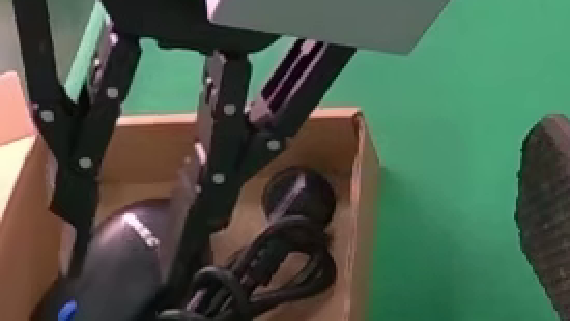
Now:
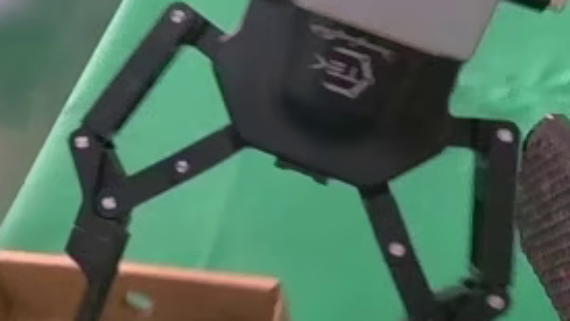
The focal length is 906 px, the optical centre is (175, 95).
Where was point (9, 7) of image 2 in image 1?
out of view
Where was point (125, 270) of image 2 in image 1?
[193, 120]
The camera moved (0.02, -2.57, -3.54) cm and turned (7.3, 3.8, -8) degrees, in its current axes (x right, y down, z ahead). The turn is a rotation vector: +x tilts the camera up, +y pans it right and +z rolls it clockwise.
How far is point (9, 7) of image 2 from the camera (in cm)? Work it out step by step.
In image 1: out of view, so can't triangulate
Estimated depth: about 223.3 cm
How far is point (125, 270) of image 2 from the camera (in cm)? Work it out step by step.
In image 1: (193, 120)
Lens distortion: small
Corrected for the turn = (193, 120) rotated by (-7.3, -3.8, 8) degrees = (121, 234)
Shift in y = 234 - 270 = -36 px
Pixels from centre = 234 - 95 = 139 px
Depth = (focal length * move down - pixels from centre * move ahead) / shift = (906 * (-2.57) - 139 * (-3.54)) / (-36) = (-2328.42 - (-492.06)) / (-36) = -1836.36 / (-36) = 51.0 cm
